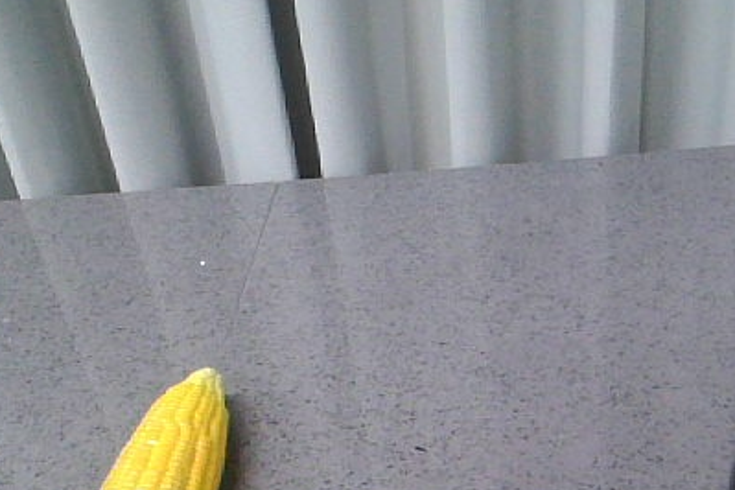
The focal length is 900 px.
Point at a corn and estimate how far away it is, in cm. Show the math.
Pixel: (170, 465)
Edges: (124, 448), (216, 487)
Apparent size = sqrt((216 - 124)^2 + (487 - 448)^2) = 100 px
Physical size ≈ 4.5 cm
Depth = focal length * physical size / apparent size = 900 * 4.5 / 100 = 40.5 cm
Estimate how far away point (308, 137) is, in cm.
77.9
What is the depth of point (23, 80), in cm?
73.4
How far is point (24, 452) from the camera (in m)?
0.487
